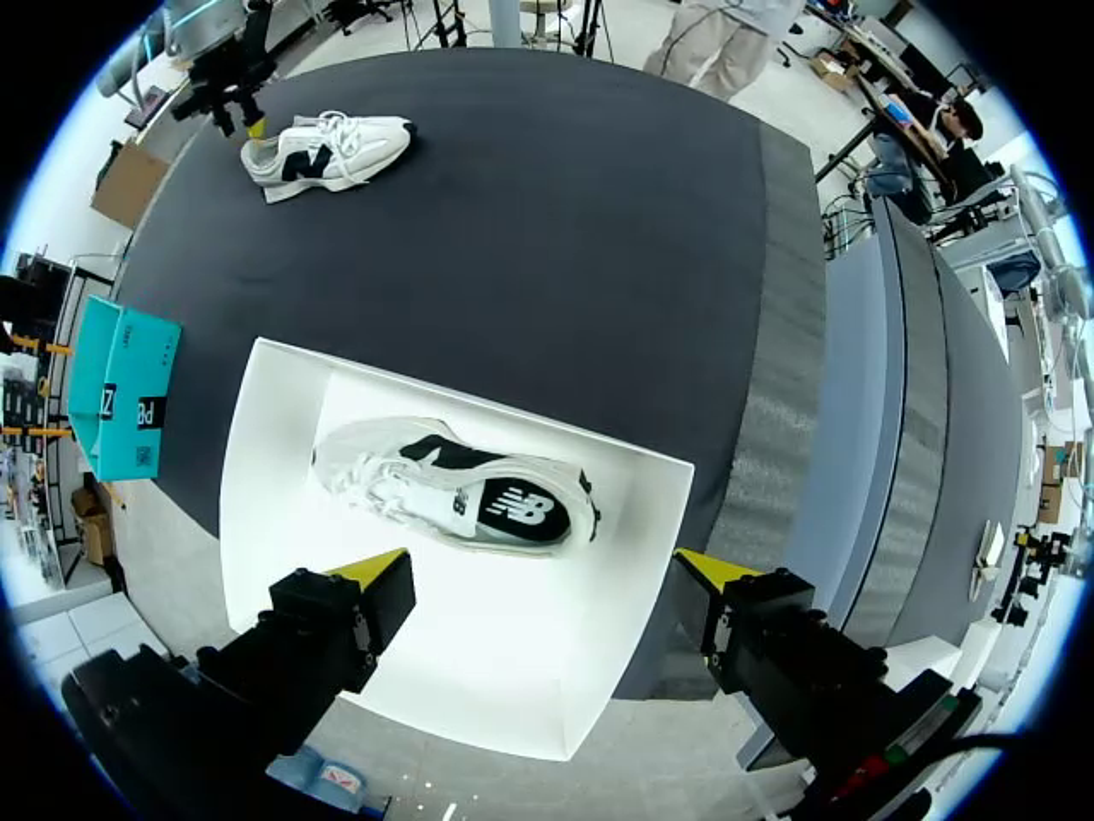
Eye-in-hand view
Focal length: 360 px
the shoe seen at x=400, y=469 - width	8.3 centimeters
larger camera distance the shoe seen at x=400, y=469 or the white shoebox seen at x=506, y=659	The white shoebox
